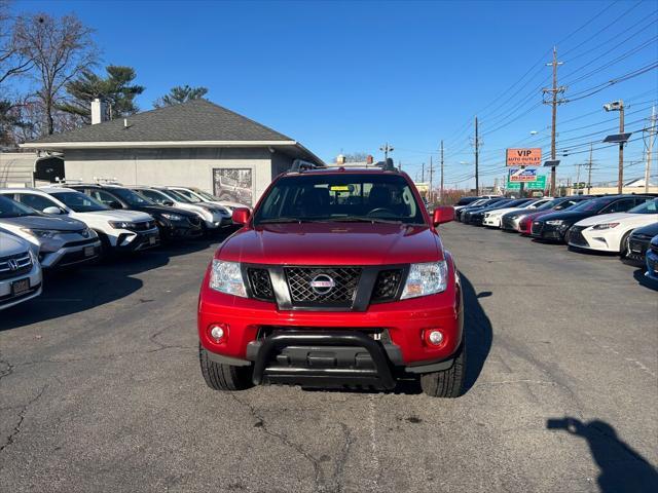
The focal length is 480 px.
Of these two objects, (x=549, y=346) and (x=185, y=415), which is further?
(x=549, y=346)

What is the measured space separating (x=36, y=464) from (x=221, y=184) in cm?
2039

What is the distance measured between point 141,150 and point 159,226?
37.2 feet

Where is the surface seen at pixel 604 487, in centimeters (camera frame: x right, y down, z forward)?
(148, 130, 260)

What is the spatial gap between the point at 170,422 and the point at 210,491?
0.85 metres

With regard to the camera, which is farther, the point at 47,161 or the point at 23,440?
the point at 47,161

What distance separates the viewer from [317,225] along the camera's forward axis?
3941 mm

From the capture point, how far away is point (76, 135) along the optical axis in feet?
73.8

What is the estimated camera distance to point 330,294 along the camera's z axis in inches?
119

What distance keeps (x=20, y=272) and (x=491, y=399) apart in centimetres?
539

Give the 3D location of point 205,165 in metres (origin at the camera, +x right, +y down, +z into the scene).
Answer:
(-5.73, -3.74, 22.27)

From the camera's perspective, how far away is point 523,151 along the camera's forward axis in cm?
6069

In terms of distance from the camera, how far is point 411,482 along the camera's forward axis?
8.69ft

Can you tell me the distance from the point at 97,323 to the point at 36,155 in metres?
23.3

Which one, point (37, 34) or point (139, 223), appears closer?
point (139, 223)

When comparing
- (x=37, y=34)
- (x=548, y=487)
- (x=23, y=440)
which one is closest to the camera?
(x=548, y=487)

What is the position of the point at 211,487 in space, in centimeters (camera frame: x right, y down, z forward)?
(-64, 131, 261)

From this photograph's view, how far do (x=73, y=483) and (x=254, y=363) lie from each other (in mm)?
1160

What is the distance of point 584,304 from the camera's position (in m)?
6.86

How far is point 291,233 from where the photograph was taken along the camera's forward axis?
3643 mm

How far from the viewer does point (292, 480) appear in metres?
2.67

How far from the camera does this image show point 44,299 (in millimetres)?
7059

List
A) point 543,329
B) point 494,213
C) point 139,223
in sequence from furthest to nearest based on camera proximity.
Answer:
point 494,213 → point 139,223 → point 543,329
